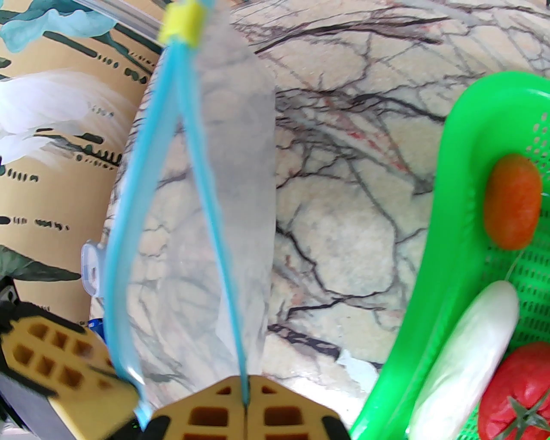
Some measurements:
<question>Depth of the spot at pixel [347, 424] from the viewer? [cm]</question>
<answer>Roughly 19.2 centimeters</answer>
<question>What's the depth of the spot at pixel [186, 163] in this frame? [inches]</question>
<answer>Roughly 14.6 inches</answer>
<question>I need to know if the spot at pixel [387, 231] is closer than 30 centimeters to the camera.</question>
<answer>Yes</answer>
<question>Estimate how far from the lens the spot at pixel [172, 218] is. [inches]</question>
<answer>Roughly 14.6 inches</answer>
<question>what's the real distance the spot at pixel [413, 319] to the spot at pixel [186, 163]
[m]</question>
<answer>Roughly 0.329 meters</answer>
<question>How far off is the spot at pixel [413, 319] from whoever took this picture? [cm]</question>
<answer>Roughly 10.9 centimeters</answer>
